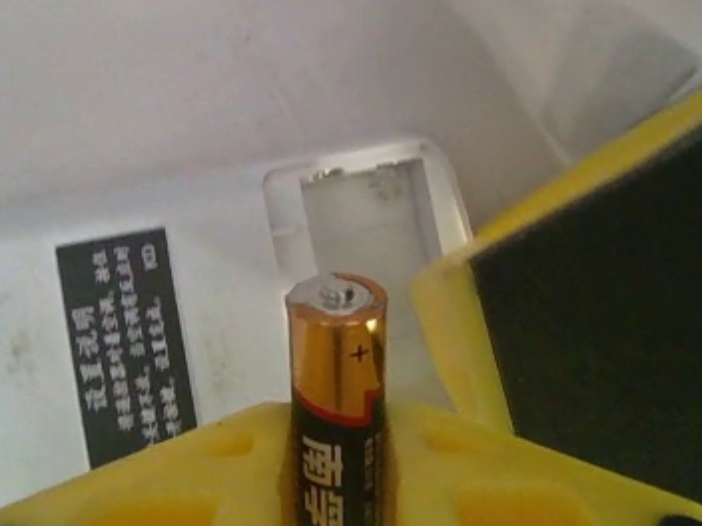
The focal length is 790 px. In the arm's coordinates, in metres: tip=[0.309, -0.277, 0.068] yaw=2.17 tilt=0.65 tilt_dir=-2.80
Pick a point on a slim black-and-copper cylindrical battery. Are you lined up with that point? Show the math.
Slim black-and-copper cylindrical battery: pixel (336, 311)
Spot straight below the gripper: (339, 441)
Offset right in the picture ≈ -0.003 m
Offset up in the picture ≈ 0.015 m
Picture right, in the arm's axes = (cos(yaw), sin(yaw)) = (cos(2.17), sin(2.17)) = (-0.564, 0.826)
Picture up, in the arm's axes = (-sin(yaw), cos(yaw)) = (-0.826, -0.564)
Move = offset right × picture right + offset up × picture up = -0.003 × (-0.564, 0.826) + 0.015 × (-0.826, -0.564) = (-0.011, -0.011) m
New position = tip + move = (0.309, -0.277) + (-0.011, -0.011) = (0.298, -0.288) m
Distance to move = √((-0.011)² + (-0.011)²) = 0.016 m
Lined up (within 0.02 m)? 0.016 < 0.02, so yes
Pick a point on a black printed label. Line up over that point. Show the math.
Black printed label: pixel (118, 281)
Spot straight below the gripper: (339, 441)
Offset right in the picture ≈ -0.029 m
Offset up in the picture ≈ 0.020 m
Picture right, in the arm's axes = (cos(yaw), sin(yaw)) = (cos(2.17), sin(2.17)) = (-0.564, 0.826)
Picture up, in the arm's axes = (-sin(yaw), cos(yaw)) = (-0.826, -0.564)
Move = offset right × picture right + offset up × picture up = -0.029 × (-0.564, 0.826) + 0.020 × (-0.826, -0.564) = (0.000, -0.035) m
New position = tip + move = (0.309, -0.277) + (0.000, -0.035) = (0.309, -0.312) m
Distance to move = √(0.000² + (-0.035)²) = 0.035 m
Lined up to begin with (within 0.02 m)? 0.035 ≥ 0.02, so no
